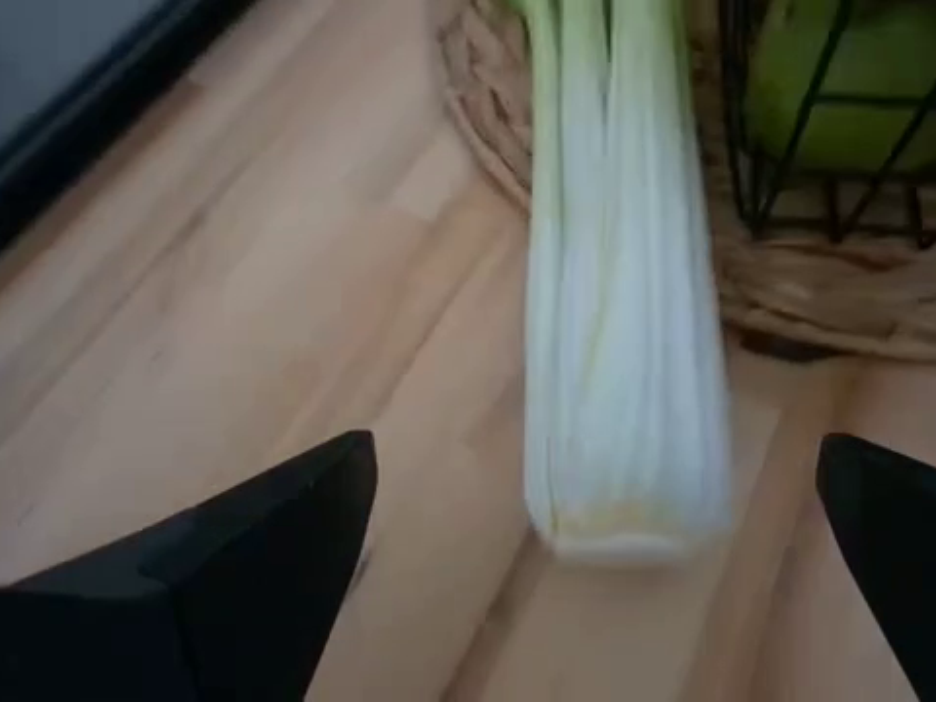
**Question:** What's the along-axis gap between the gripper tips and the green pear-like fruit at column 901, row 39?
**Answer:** Measured along the approach axis, the fingertips are short of the green pear-like fruit at column 901, row 39 by 6.9 cm.

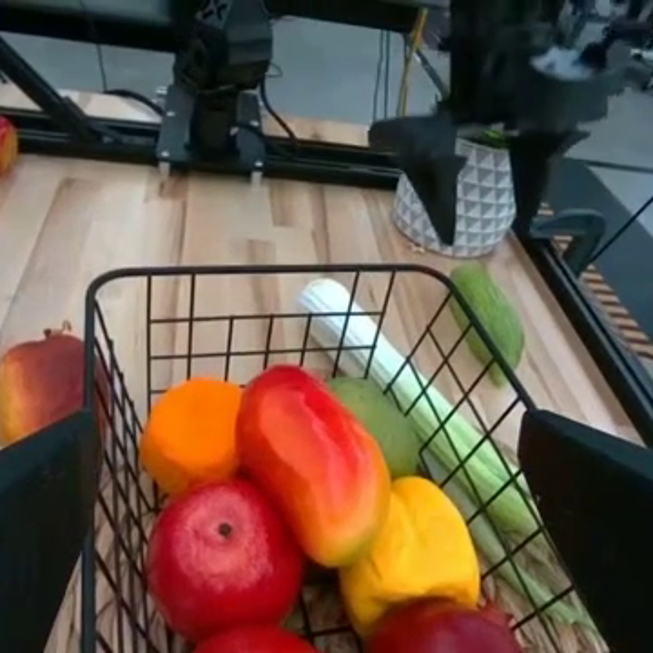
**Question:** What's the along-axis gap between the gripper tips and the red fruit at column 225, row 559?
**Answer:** Measured along the approach axis, the fingertips are short of the red fruit at column 225, row 559 by 12.0 cm.

